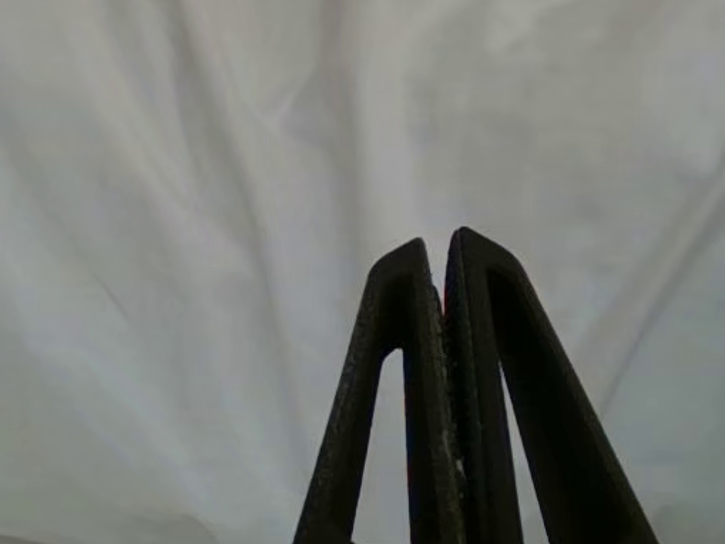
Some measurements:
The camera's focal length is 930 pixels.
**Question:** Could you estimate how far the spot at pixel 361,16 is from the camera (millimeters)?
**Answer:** 377

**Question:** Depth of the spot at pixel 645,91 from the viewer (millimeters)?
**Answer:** 328

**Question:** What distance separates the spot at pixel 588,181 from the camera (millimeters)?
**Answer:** 326

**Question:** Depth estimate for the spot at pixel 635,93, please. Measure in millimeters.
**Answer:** 330

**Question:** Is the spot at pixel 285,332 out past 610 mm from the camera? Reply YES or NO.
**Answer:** NO.

